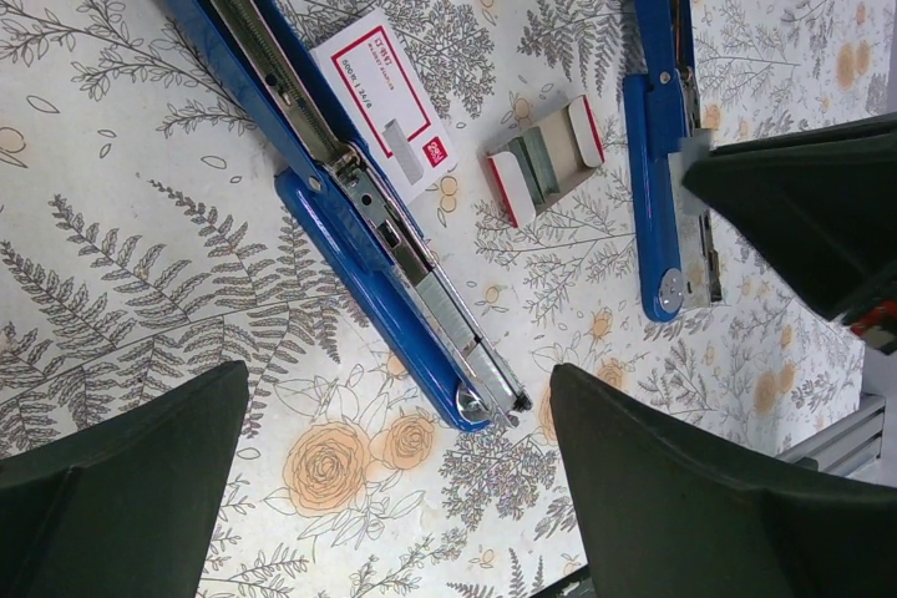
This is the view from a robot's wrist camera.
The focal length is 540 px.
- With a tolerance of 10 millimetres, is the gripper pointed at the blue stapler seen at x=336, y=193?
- no
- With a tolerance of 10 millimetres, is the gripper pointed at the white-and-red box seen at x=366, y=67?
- no
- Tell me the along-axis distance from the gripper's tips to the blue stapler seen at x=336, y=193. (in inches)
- about 2.7 inches
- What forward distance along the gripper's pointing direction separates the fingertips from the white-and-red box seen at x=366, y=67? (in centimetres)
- about 11.7 centimetres
